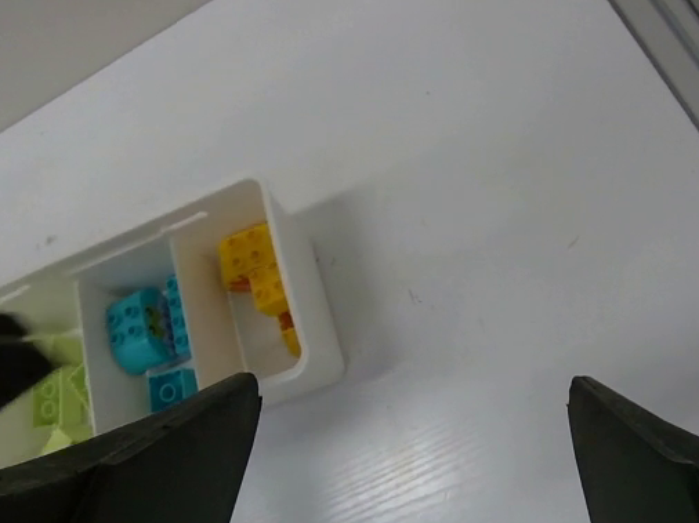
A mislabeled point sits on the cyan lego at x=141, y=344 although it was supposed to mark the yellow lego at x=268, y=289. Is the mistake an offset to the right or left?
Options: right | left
left
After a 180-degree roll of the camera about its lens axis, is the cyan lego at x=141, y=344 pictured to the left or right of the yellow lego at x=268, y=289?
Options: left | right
right
